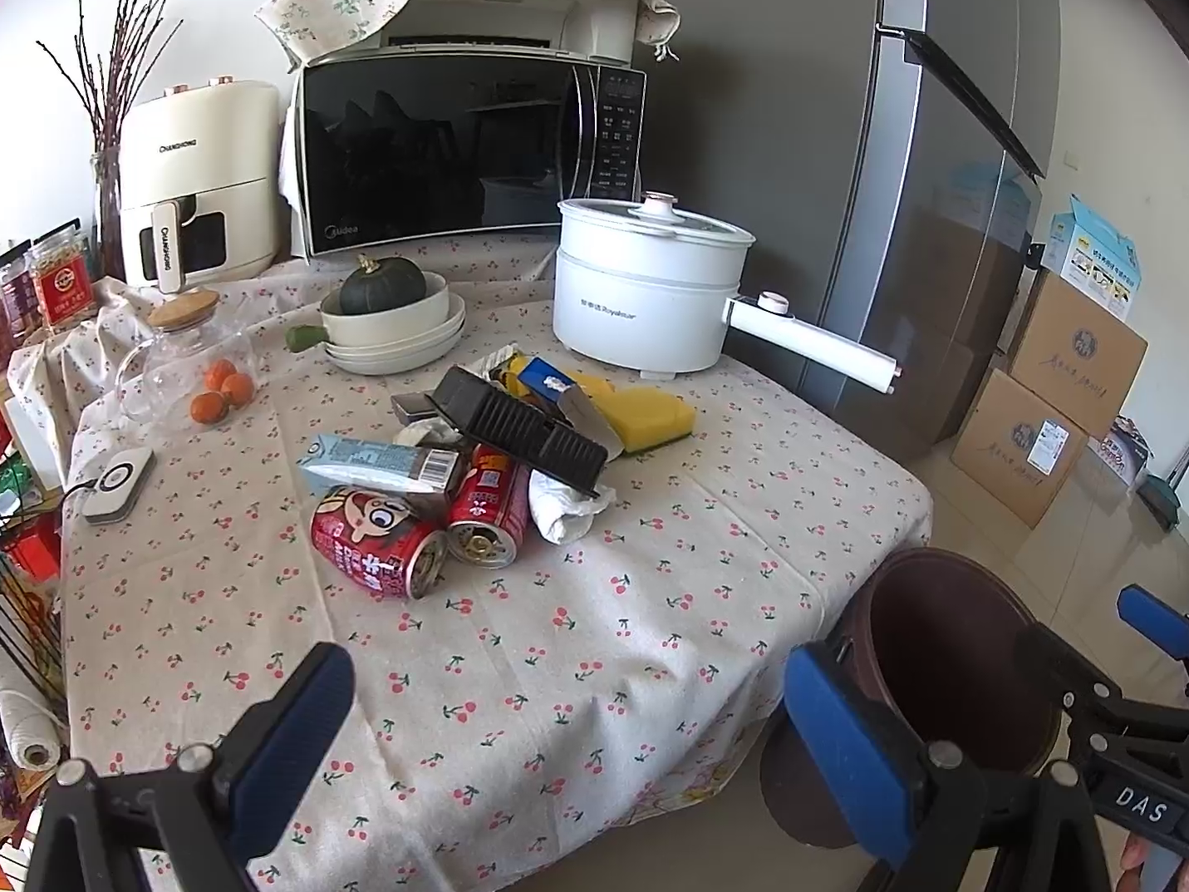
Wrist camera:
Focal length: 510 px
Operator: If the picture were rotated 90 degrees to the left, would the squash sit above or below the yellow sponge?
Robot: below
Operator: Would the air fryer sit on the right once the photo is rotated through 180 degrees?
Robot: yes
Operator: If the air fryer were turned to face toward the yellow sponge, which way would it face in the image, right or left?
Robot: right
Operator: If you read the photo like a line of Hebrew text, does the squash come after or before the middle?
Robot: after
